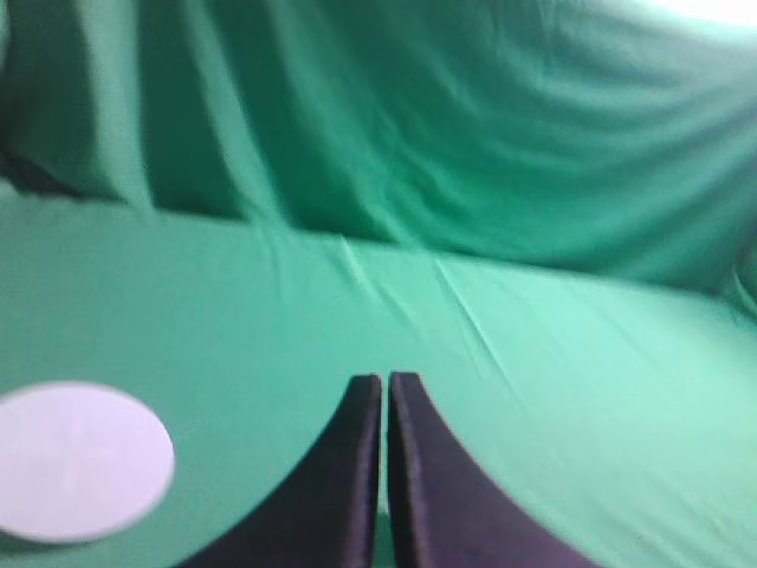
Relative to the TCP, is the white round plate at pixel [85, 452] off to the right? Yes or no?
no
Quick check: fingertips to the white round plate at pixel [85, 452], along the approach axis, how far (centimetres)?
19.7 cm
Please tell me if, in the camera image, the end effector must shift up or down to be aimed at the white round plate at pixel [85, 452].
down
